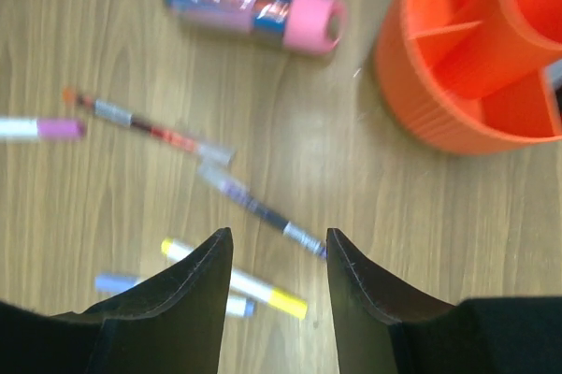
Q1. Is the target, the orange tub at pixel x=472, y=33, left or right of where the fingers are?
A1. Right.

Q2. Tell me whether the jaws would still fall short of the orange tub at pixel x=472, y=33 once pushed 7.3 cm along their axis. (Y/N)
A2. Y.

